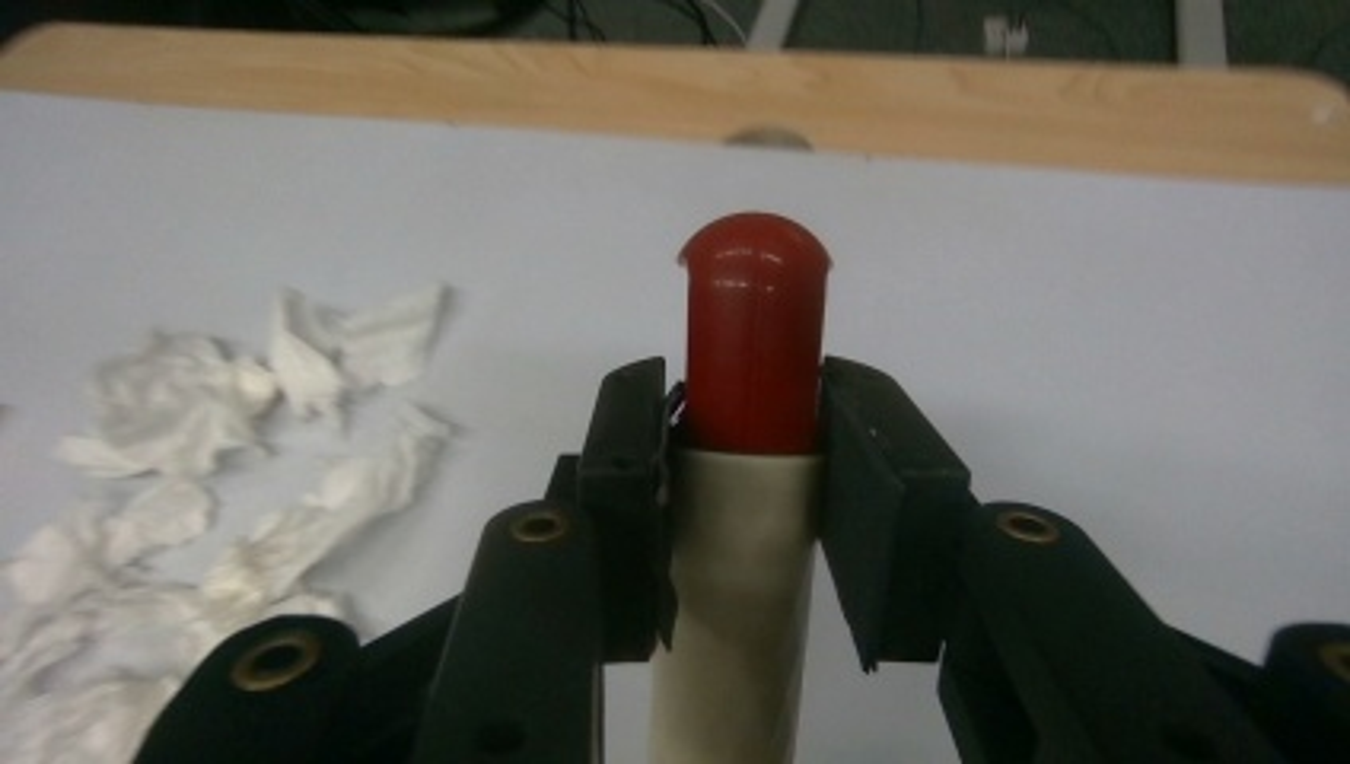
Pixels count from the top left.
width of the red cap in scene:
17 millimetres
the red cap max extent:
30 millimetres
